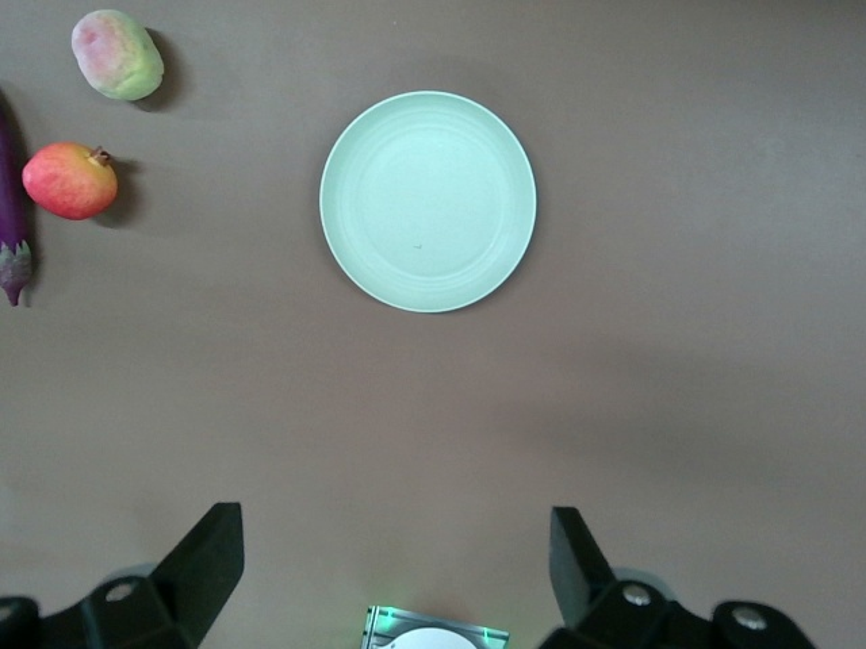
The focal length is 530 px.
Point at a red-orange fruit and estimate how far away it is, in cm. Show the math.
Pixel: (69, 179)
Opposite edges: (70, 142), (70, 219)
Size in the image = 219 - 142 = 77 px
Real size ~ 7.8 cm
Depth = focal length * real size / size in the image = 530 * 7.8 / 77 = 53.7 cm
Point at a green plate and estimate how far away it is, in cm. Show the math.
Pixel: (426, 202)
Opposite edges: (428, 91), (428, 313)
Size in the image = 313 - 91 = 222 px
Real size ~ 23.0 cm
Depth = focal length * real size / size in the image = 530 * 23.0 / 222 = 54.9 cm
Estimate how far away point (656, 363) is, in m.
0.599
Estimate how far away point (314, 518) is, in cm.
67.5
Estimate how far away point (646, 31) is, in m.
0.516
